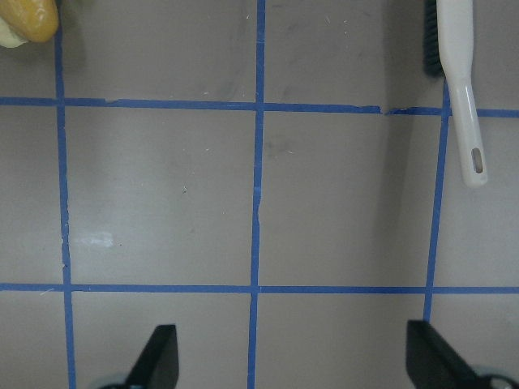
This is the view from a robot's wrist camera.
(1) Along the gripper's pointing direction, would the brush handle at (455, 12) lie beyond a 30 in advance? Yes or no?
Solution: No.
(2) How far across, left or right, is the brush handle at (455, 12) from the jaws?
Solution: Right: 7.8 in.
